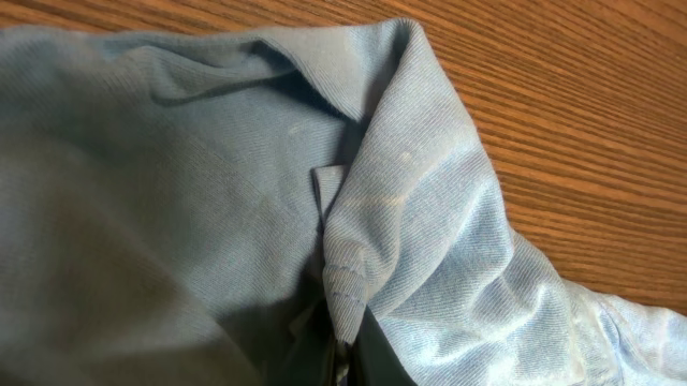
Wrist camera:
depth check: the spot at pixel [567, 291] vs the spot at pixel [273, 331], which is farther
The spot at pixel [567, 291].
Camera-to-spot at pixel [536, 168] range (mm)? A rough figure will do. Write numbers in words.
One hundred thirty-five millimetres.
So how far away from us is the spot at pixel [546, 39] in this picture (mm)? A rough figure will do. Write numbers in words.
One hundred thirty-seven millimetres.
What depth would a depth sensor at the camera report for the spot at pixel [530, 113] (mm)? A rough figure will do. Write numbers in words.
One hundred thirty-four millimetres.
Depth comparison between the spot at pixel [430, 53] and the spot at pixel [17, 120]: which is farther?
The spot at pixel [430, 53].
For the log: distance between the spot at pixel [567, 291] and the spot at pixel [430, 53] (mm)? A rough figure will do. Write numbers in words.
One hundred nine millimetres.
